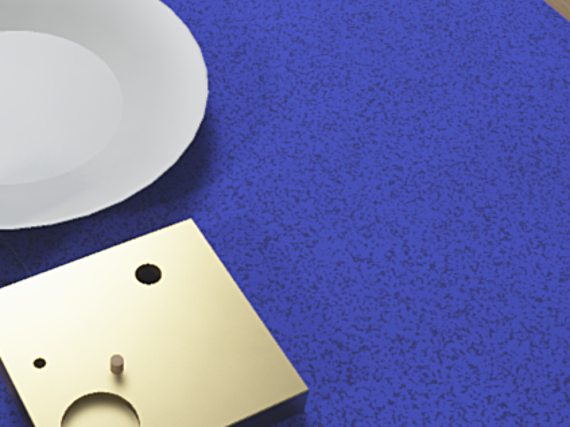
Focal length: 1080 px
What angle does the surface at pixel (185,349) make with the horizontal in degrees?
0°

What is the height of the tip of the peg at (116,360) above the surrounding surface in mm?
7 mm

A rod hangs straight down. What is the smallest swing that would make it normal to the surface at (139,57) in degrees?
23°

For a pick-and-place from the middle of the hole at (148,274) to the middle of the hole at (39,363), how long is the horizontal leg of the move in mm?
69 mm

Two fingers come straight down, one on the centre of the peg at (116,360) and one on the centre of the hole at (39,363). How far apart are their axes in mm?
34 mm

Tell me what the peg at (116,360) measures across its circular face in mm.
6 mm

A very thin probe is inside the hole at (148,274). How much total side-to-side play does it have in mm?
13 mm

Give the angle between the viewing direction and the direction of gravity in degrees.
42°

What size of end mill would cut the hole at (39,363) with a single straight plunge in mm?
6 mm

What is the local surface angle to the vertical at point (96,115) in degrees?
90°

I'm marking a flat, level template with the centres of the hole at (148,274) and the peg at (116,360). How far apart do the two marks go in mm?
54 mm

